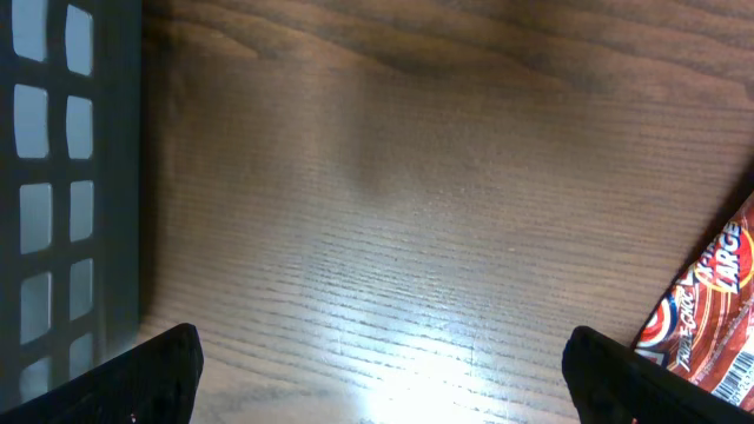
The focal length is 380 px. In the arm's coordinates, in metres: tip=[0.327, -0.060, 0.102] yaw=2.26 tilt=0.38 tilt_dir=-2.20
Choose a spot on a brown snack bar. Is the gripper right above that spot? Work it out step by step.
Brown snack bar: at (695, 337)
Spot straight below the gripper: (399, 257)
Gap right in the picture ≈ 0.152 m
Gap up in the picture ≈ -0.036 m
Picture right, in the arm's axes = (cos(yaw), sin(yaw)) = (cos(2.26), sin(2.26)) = (-0.636, 0.772)
Picture up, in the arm's axes = (-sin(yaw), cos(yaw)) = (-0.772, -0.636)
Move = gap right * picture right + gap up * picture up = 0.152 * (-0.636, 0.772) + (-0.036) * (-0.772, -0.636) = (-0.069, 0.140) m
Target = tip + move = (0.327, -0.060) + (-0.069, 0.140) = (0.258, 0.080) m
Length of the move = sqrt((-0.069)^2 + 0.140^2) = 0.156 m
Lined up (within 0.02 m)? 0.156 >= 0.02, so no
